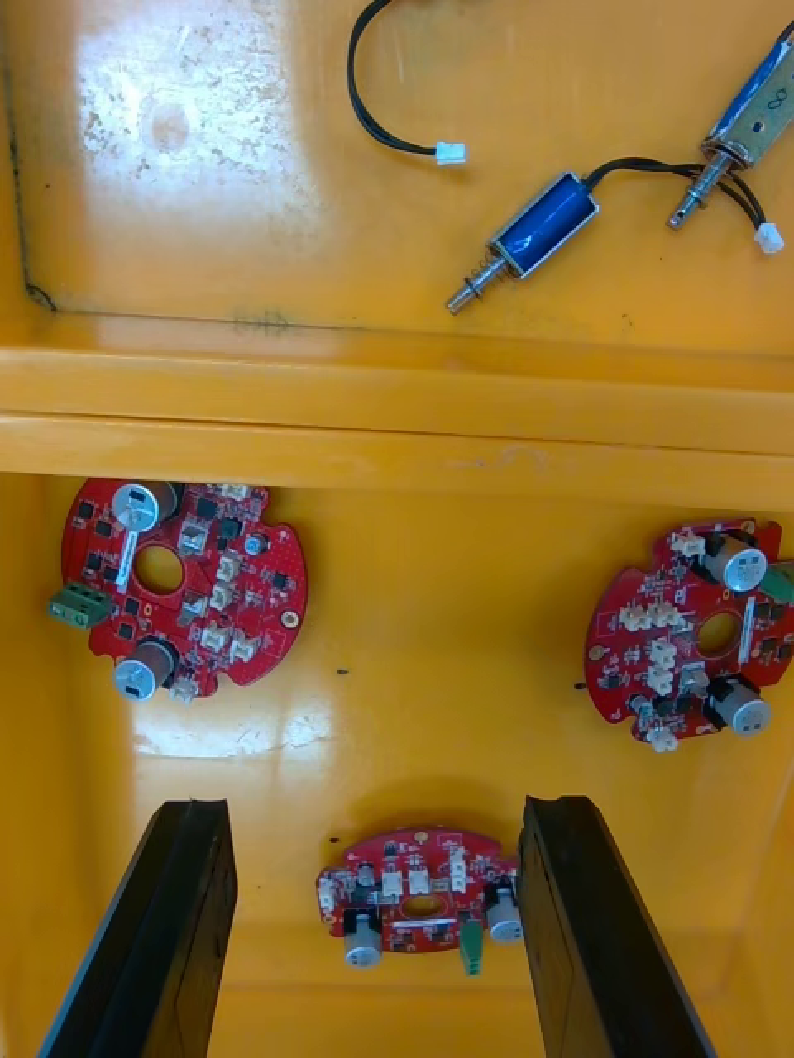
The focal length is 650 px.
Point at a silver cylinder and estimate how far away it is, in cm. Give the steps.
Pixel: (141, 673)
Endpoints: (121, 693), (166, 649)
Apparent size = sqrt((166 - 121)**2 + (693 - 649)**2) = 63 px
Actual size ~ 2.1 cm
Distance from the camera = focal length * actual size / apparent size = 650 * 2.1 / 63 = 21.7 cm
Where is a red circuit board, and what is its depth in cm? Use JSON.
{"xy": [616, 667], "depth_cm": 23.9}
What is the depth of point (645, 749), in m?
0.27
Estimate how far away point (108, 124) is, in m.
0.19
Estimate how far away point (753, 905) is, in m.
0.30
